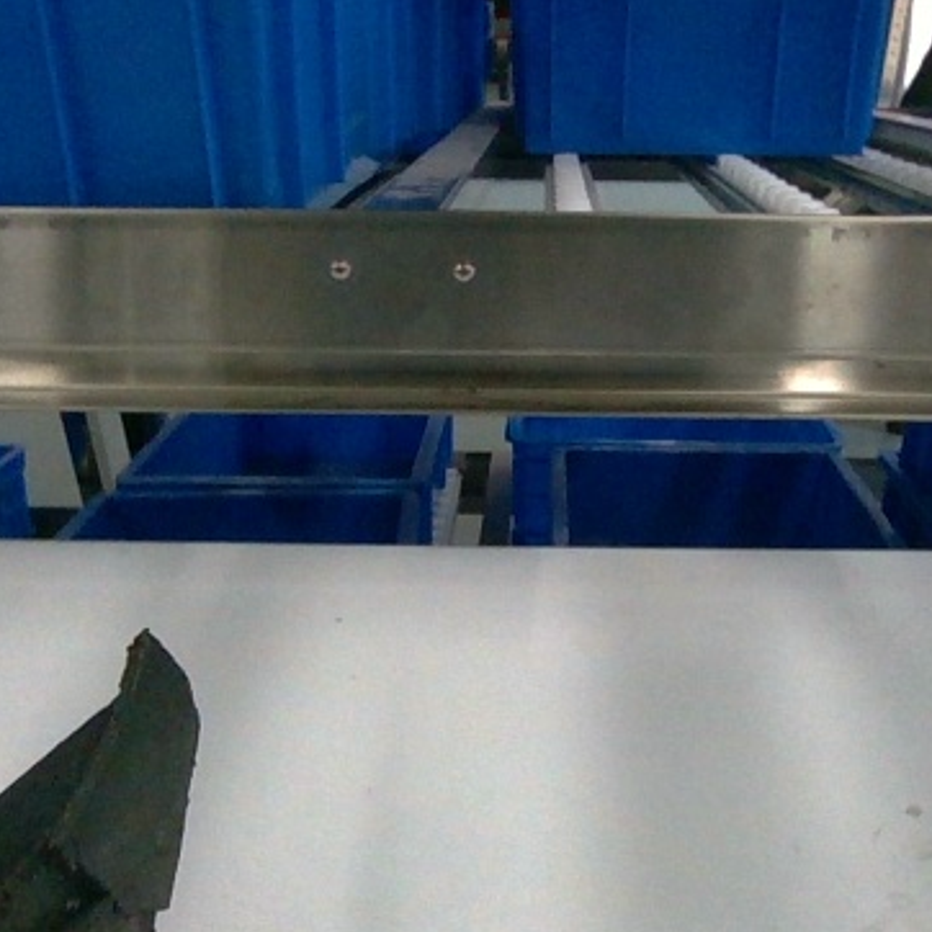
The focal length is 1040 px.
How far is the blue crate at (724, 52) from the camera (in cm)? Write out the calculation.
Actual size ≈ 32.5 cm
Edges: (512, 50), (880, 54)
Size in pixels = √((880 - 512)² + (54 - 50)²) = 368 px
Distance from the camera = focal length · actual size / size in pixels = 1040 · 32.5 / 368 = 91.8 cm
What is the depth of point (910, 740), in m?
0.450
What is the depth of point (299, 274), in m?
0.478
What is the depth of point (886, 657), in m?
0.498
